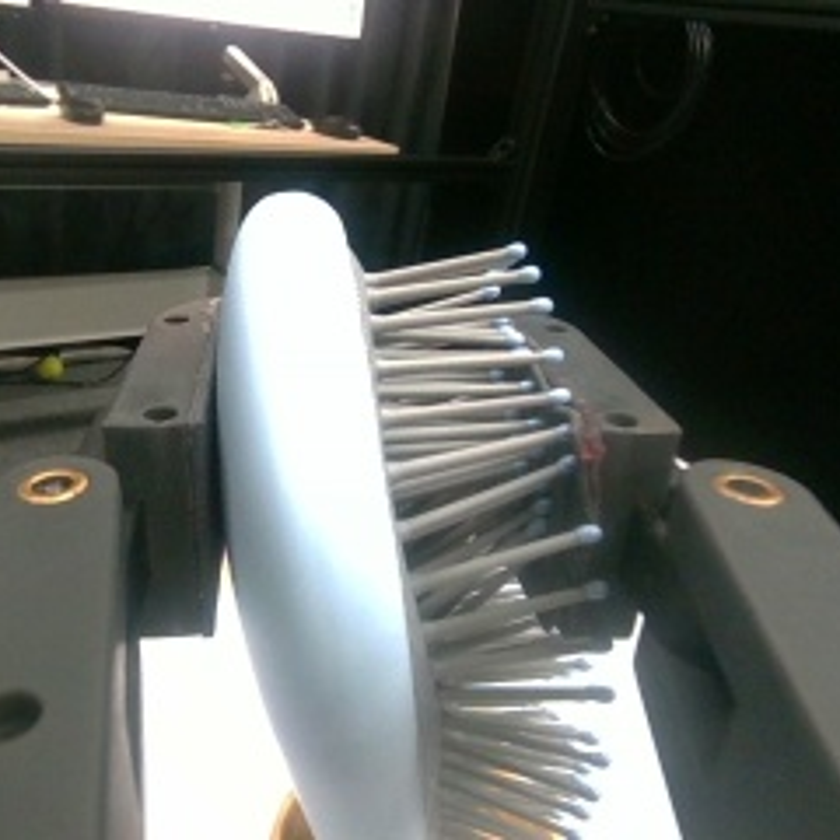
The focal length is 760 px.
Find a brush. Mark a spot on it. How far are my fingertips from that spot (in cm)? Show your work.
Where the fingertips would meet: at (353, 387), depth ≈ 10.8 cm
Brush: at (449, 516), depth ≈ 9.3 cm
Forward = object depth - fingertip depth = 9.3 - 10.8 = -1.5 cm
Right of the fingertips ≈ 1.1 cm
Down from the fingertips ≈ 1.6 cm
Straight-line distance = √(forward² + right² + down²) = √((-1.5)² + 1.1² + 1.6²) = 2.5 cm
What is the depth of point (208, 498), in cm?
8.8
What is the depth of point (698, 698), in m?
0.073
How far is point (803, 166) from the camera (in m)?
1.100
